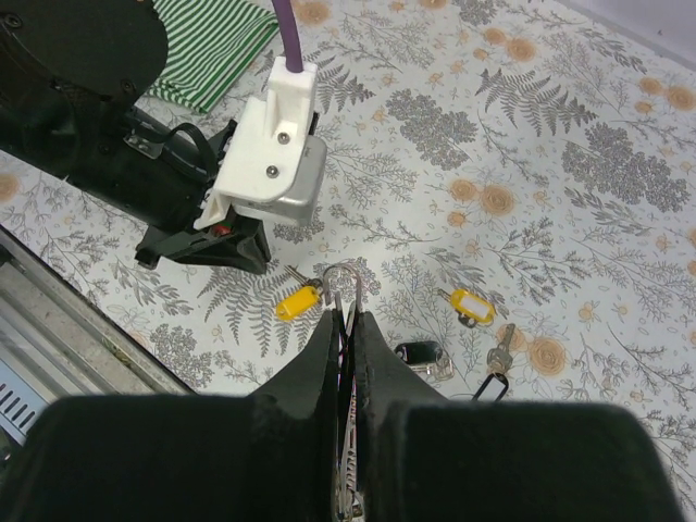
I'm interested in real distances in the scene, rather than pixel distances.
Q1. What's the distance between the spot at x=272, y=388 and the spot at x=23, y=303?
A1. 49.1cm

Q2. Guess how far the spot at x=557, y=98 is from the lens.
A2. 54.6cm

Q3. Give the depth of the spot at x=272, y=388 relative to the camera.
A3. 8.2cm

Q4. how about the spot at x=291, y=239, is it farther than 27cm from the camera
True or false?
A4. true

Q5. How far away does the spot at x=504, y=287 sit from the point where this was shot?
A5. 46.0cm

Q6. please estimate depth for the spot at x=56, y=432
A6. 3.3cm

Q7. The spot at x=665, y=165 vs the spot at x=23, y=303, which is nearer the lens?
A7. the spot at x=23, y=303

